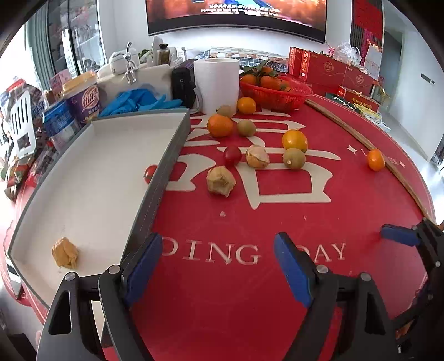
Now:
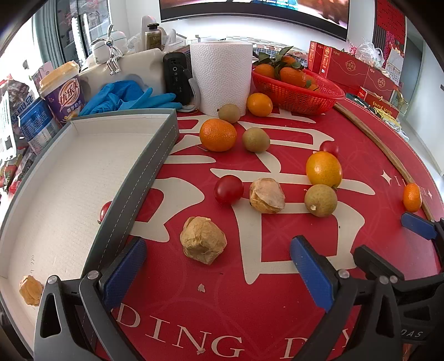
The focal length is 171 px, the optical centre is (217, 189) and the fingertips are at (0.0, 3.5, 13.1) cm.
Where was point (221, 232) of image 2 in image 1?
[232, 175]
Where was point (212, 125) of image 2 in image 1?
[216, 118]
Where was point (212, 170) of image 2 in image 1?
[218, 148]
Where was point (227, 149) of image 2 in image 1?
[227, 134]
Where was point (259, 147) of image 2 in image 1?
[249, 132]
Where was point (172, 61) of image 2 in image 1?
[179, 74]
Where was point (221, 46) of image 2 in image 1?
[218, 64]
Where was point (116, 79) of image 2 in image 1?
[132, 88]
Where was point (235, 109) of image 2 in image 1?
[229, 109]
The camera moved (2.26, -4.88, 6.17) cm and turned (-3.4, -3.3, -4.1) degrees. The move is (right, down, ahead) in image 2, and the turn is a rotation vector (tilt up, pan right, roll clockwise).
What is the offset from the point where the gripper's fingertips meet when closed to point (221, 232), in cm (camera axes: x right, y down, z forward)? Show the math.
In image 1: (232, 175)
Lens distortion: small
With the camera's turn undone = (232, 175) rotated by (3.4, 3.3, 4.1) degrees = (243, 166)
Disparity in y = 166 - 232 = -66 px
Pixels from centre = 166 - 189 = -23 px
Depth = (focal length · move down - pixels from centre · move ahead) / disparity = (171 · (-4.88) - (-23) · 6.17) / (-66) = (-834.48 - (-141.91)) / (-66) = -692.57 / (-66) = 10.5 cm
Right of the camera = (x - centre x) · depth / focal length = (221 - 217) · 10.5 / 171 = 0.2 cm
Down from the camera = (y - centre y) · depth / focal length = (232 - 189) · 10.5 / 171 = 2.6 cm
Offset = (right, down, depth) - fingertips = (0.2, 2.6, 10.5) - (0.0, 3.5, 13.1) = (0.2, -0.9, -2.6) cm
Between the fingers? maybe
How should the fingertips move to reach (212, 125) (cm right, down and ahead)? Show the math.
In image 1: (216, 118)
Lens distortion: small
With the camera's turn undone = (216, 118) rotated by (3.4, 3.3, 4.1) degrees = (232, 106)
Disparity in x = 232 - 212 = 20 px
Pixels from centre = 232 - 217 = 15 px
Depth = (focal length · move right - pixels from centre · move ahead) / disparity = (171 · 2.26 - 15 · 6.17) / 20 = (386.46 - 92.55) / 20 = 293.91 / 20 = 14.7 cm
Right of the camera ≈ -0.5 cm
Down from the camera ≈ -5.8 cm
Offset = (right, down, depth) - fingertips = (-0.5, -5.8, 14.7) - (0.0, 3.5, 13.1) = (-0.5, -9.3, 1.6) cm
Between the fingers? no
